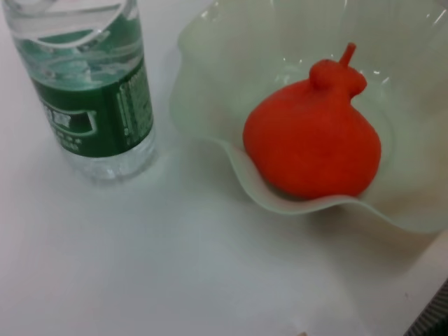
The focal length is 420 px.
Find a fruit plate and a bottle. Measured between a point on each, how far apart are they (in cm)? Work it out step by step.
Fruit plate: pixel (245, 48), depth ≈ 30.9 cm
Bottle: pixel (80, 47), depth ≈ 18.8 cm
Difference in the image plane ≈ 8.5 cm
Depth difference = 30.9 - 18.8 = 12.1 cm
Straight-line distance = sqrt(difference in the image plane^2 + depth difference^2) = sqrt(8.5^2 + 12.1^2) = 14.8 cm
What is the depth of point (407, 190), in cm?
27.0
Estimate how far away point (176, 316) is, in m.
0.22
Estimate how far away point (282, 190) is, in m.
0.24
